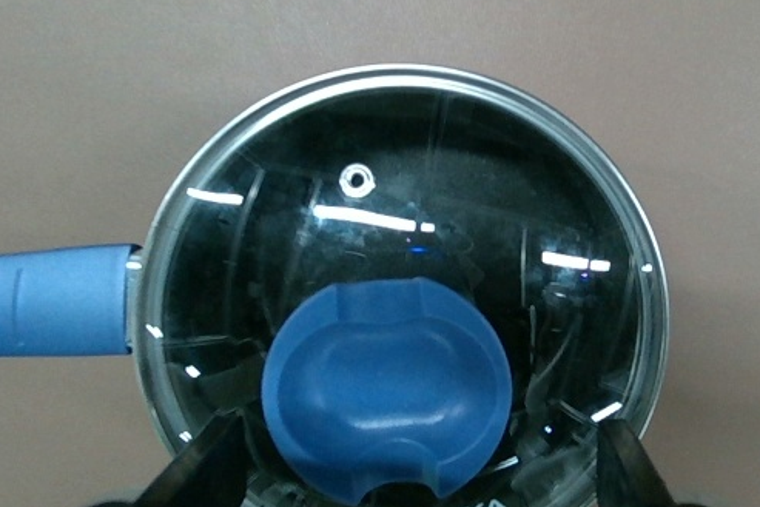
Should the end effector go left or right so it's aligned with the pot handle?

Left.

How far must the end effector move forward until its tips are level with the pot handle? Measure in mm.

12 mm.

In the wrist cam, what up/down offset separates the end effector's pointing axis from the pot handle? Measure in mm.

Up: 32 mm.

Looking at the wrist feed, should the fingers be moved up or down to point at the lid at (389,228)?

Up.

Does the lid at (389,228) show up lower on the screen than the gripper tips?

No.

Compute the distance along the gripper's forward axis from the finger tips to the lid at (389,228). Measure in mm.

7 mm.

